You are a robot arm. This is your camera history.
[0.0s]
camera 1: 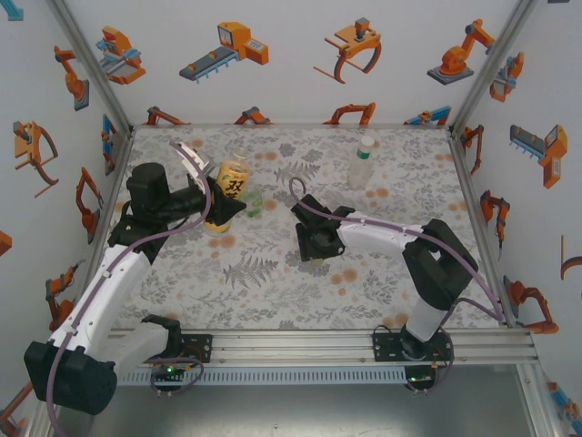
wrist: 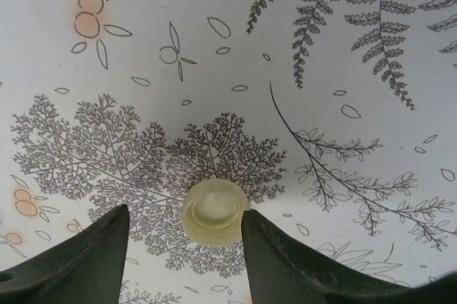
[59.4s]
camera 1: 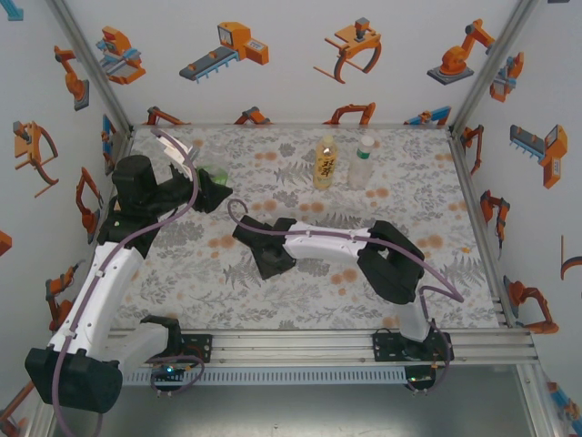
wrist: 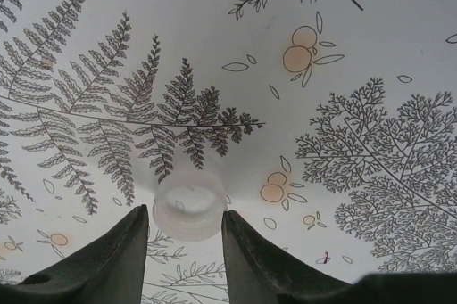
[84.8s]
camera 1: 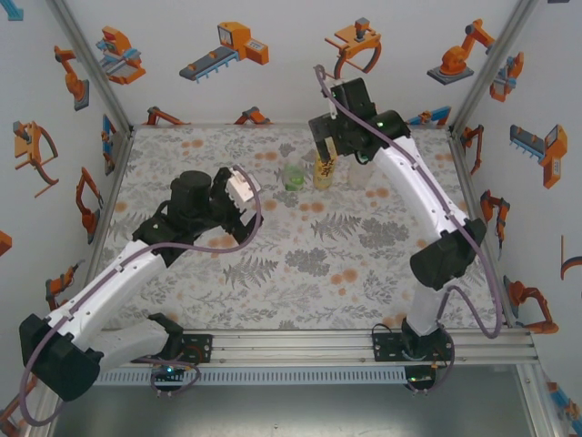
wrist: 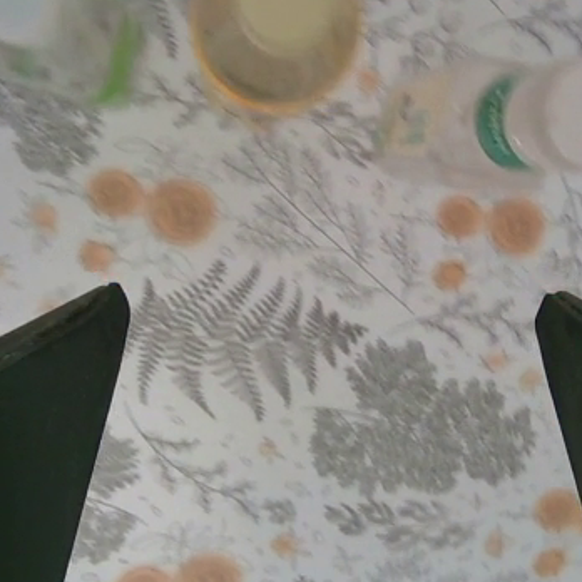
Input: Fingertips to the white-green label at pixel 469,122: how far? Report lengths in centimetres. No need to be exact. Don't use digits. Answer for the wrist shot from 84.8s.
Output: fifteen centimetres
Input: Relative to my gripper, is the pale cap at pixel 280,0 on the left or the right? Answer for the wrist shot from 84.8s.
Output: left
